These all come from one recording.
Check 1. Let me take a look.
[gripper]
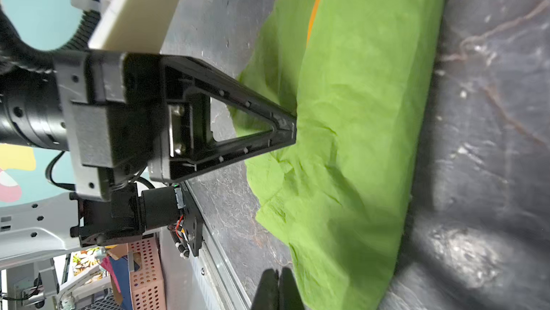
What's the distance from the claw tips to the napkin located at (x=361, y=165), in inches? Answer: 2.2 inches
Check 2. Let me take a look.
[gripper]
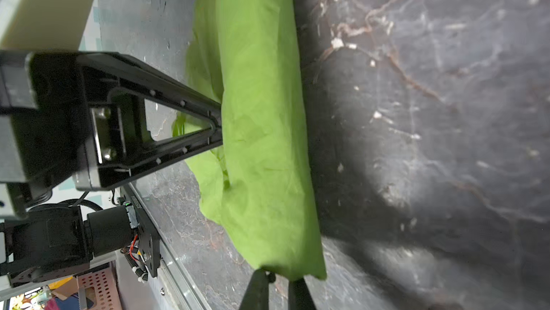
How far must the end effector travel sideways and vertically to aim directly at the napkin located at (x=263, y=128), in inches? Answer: left 0.2 inches, then up 1.9 inches
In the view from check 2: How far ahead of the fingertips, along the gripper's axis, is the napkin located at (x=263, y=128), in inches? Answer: 1.2 inches
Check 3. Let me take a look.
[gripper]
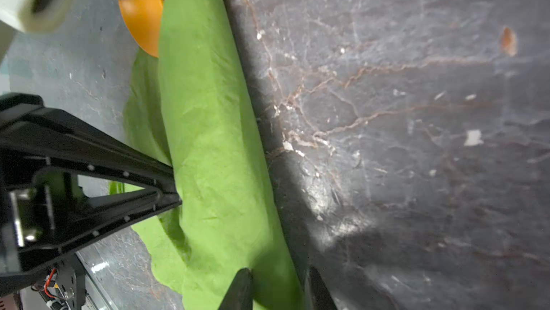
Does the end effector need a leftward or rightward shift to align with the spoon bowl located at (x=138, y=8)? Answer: left
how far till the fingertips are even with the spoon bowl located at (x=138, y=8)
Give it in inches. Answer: 4.0 inches
